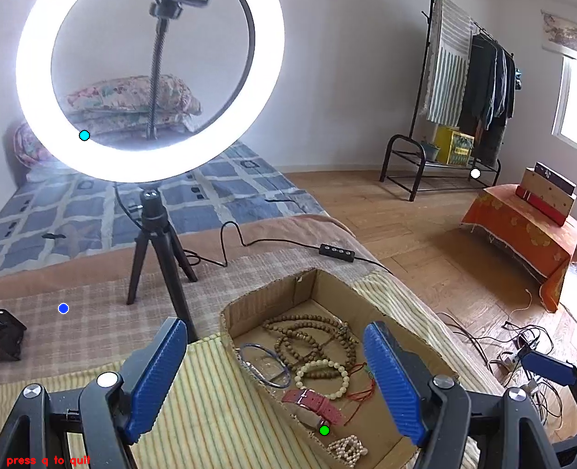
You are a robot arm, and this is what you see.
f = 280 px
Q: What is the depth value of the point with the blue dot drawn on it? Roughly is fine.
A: 33 cm.
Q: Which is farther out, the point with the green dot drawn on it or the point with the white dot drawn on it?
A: The point with the white dot drawn on it.
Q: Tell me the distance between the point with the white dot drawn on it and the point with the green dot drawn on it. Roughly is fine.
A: 323 cm.
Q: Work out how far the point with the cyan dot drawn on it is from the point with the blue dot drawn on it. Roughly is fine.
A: 30 cm.
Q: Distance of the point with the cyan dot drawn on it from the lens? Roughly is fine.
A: 19 cm.
